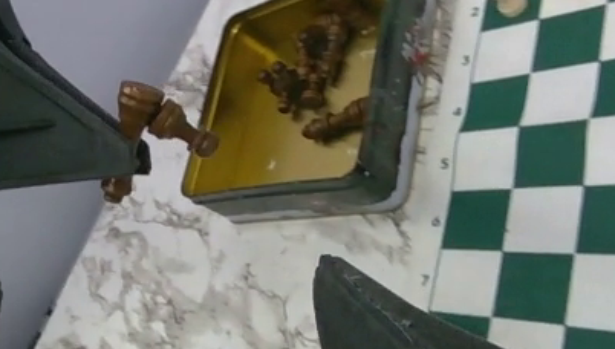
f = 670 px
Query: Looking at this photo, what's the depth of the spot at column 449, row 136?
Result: 0.442 metres
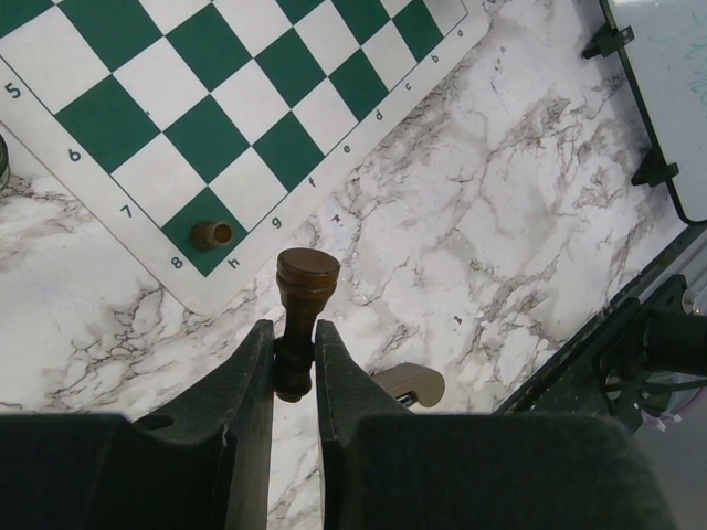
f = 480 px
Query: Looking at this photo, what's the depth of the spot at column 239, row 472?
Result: 0.069 metres
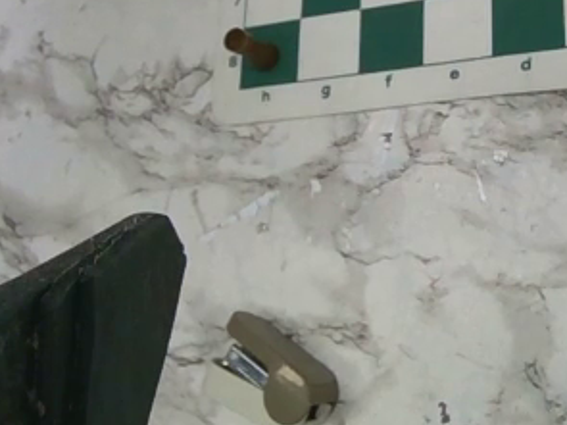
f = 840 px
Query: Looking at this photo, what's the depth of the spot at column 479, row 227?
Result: 0.391 metres
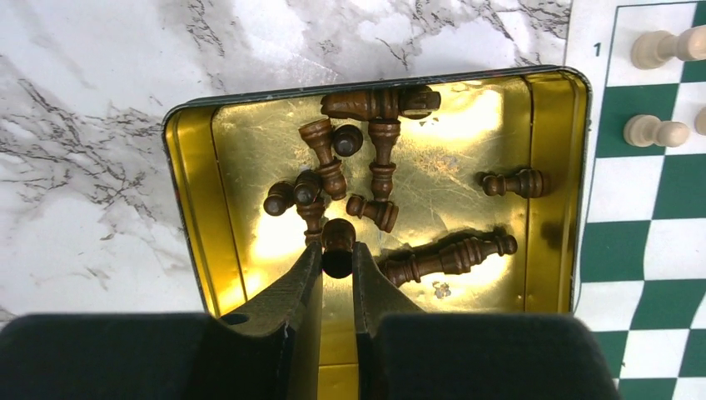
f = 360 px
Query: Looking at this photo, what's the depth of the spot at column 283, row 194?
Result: 0.182 metres
